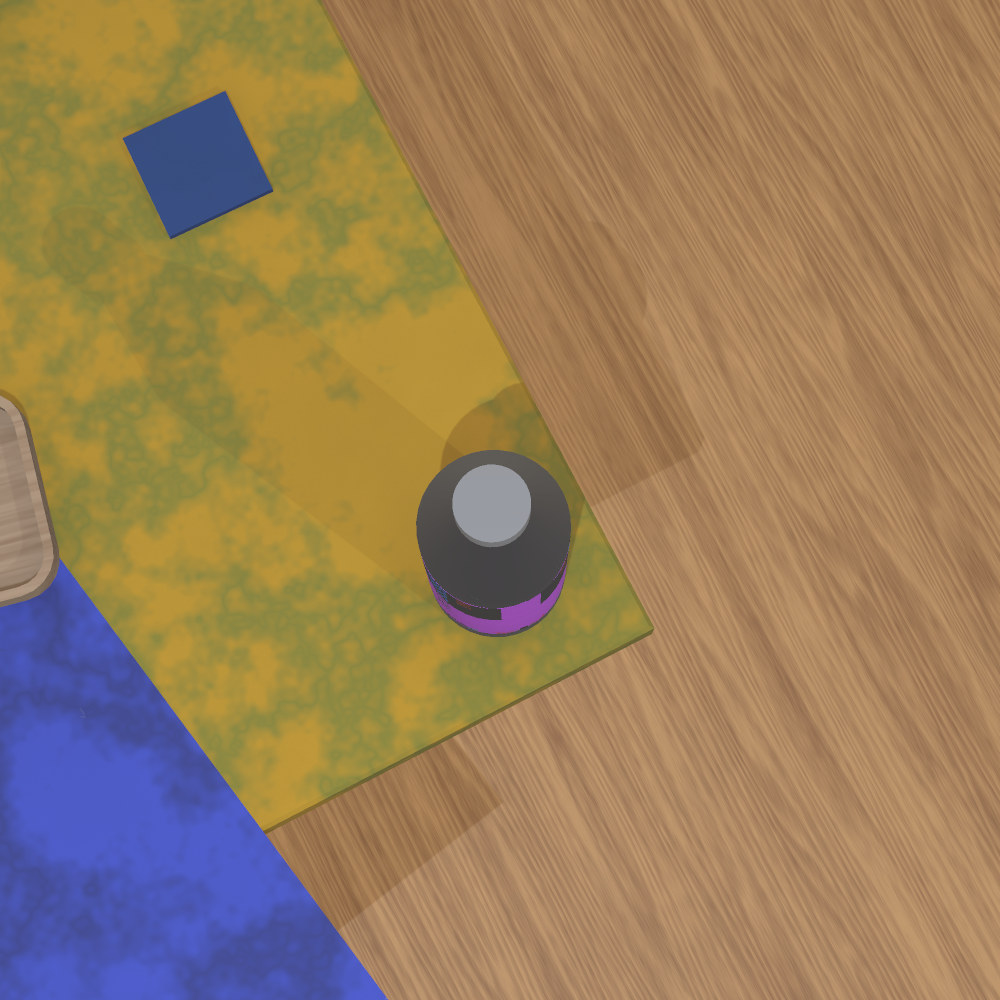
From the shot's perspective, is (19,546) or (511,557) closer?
(511,557)

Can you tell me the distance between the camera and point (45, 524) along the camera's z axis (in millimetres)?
1075

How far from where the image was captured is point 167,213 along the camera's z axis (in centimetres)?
110.9

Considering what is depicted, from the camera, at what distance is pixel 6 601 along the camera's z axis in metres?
1.074

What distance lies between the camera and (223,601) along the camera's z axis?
108.4cm

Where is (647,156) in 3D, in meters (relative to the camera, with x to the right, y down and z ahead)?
(0.121, -0.282, 1.942)

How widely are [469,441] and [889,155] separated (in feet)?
3.095

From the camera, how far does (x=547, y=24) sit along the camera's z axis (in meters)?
1.961

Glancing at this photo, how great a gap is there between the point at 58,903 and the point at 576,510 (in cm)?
29.3

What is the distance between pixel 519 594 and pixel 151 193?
298 mm

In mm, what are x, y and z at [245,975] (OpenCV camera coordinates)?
(-113, 212, 1056)

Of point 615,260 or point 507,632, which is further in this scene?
point 615,260

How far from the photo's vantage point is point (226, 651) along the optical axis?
1.080 meters

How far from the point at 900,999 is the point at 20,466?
994 millimetres

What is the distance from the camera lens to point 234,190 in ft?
3.644

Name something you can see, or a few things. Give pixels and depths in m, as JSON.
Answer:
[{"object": "tile", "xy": [198, 165], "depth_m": 1.113}]

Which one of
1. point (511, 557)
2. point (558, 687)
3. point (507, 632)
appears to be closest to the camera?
point (511, 557)

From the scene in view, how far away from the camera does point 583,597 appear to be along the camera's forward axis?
1083mm
